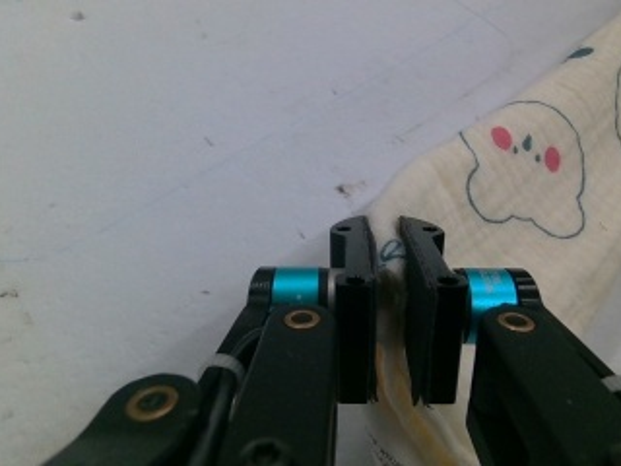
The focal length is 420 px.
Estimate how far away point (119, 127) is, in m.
0.168
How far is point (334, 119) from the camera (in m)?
0.190
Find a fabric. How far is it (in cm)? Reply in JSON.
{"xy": [542, 187], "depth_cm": 17.1}
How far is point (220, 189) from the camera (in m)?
0.159
